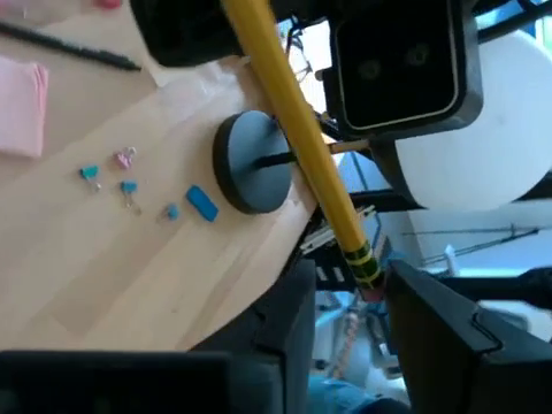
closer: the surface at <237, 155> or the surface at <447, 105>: surface at <447, 105>
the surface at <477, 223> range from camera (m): 3.244
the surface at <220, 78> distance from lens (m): 0.538
